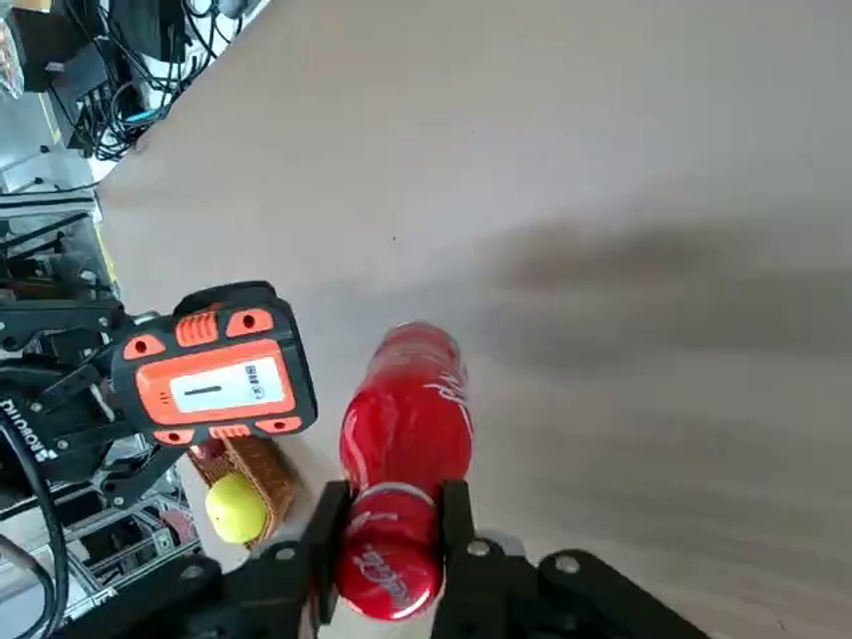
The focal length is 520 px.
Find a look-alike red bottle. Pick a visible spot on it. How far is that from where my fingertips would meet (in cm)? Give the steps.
Where the fingertips would meet: at (399, 502), depth ~ 15.6 cm
Look-alike red bottle: at (406, 435), depth ~ 16.6 cm
Ahead = object depth - fingertip depth = 16.6 - 15.6 = 1.0 cm
Right of the fingertips ~ 0.2 cm
Down from the fingertips ~ -1.8 cm
Total distance = sqrt(ahead**2 + right**2 + down**2) = sqrt(1.0**2 + 0.2**2 + (-1.8)**2) = 2.1 cm
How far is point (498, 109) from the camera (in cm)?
41.9
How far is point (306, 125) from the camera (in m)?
0.589
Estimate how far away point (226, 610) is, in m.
0.087
